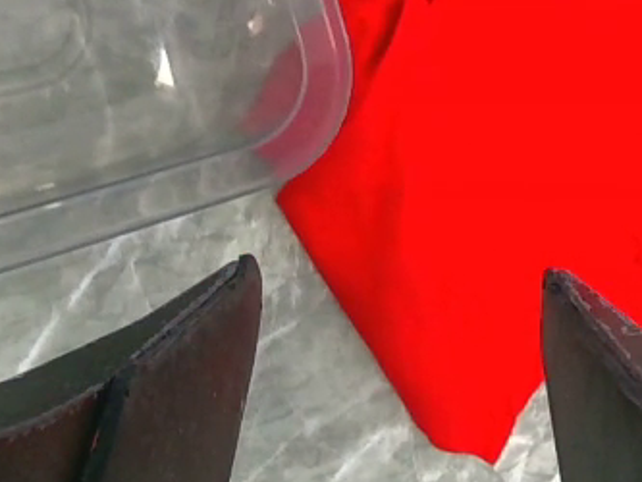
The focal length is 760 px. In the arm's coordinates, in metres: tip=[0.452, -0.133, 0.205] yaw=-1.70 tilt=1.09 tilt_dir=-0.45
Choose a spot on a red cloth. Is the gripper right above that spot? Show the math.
Red cloth: at (540, 122)
Where the gripper would land: (183, 282)
Gap right in the picture ≈ 0.172 m
Gap up in the picture ≈ 0.084 m
Picture right, in the arm's axes = (cos(yaw), sin(yaw)) = (cos(-1.70), sin(-1.70)) = (-0.129, -0.992)
Picture up, in the arm's axes = (-sin(yaw), cos(yaw)) = (0.992, -0.129)
Move = gap right · picture right + gap up · picture up = 0.172 · (-0.129, -0.992) + 0.084 · (0.992, -0.129) = (0.061, -0.181) m
New position = tip + move = (0.452, -0.133) + (0.061, -0.181) = (0.513, -0.314) m
Length of the move = √(0.061² + (-0.181)²) = 0.191 m
Lined up (within 0.02 m)? 0.191 ≥ 0.02, so no
